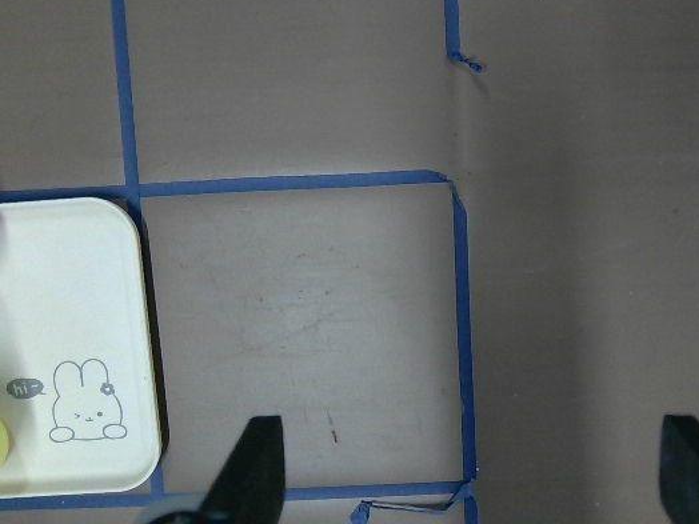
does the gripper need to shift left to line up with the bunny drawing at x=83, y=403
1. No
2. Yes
2
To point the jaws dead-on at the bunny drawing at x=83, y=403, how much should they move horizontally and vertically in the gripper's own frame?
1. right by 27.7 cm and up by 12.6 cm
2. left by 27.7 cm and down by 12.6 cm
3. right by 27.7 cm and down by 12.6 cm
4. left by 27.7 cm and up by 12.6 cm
2
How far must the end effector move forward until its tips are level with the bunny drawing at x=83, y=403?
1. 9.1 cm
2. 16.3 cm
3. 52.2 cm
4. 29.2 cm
4
